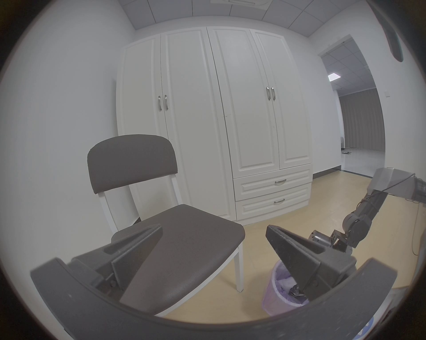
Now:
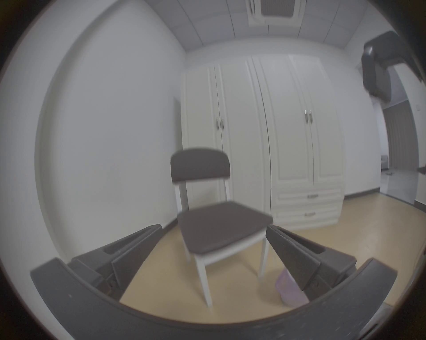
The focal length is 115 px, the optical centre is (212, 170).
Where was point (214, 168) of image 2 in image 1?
[152, 162]
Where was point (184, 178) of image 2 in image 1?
[109, 184]
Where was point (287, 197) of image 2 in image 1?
[253, 186]
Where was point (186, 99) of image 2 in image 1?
[123, 78]
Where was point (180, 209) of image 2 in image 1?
[115, 229]
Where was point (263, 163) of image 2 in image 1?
[221, 150]
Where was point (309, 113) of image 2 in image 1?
[272, 90]
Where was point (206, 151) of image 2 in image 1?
[138, 138]
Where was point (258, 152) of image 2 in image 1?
[213, 136]
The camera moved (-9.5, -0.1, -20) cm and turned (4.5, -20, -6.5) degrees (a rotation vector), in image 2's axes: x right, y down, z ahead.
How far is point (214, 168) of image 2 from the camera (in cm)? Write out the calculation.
Same point in image 1: (152, 162)
Lens distortion: too large to triangulate
Estimated depth: about 73.0 cm
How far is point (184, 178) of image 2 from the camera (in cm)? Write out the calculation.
Same point in image 1: (109, 184)
Lens distortion: too large to triangulate
Estimated depth: about 64.5 cm
